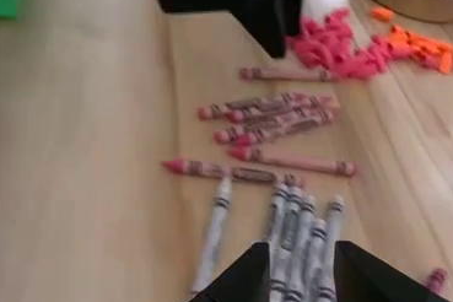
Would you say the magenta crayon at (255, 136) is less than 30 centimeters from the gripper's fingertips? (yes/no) Yes.
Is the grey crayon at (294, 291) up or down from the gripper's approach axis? Down.
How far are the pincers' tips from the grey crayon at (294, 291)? 10.7 centimeters.
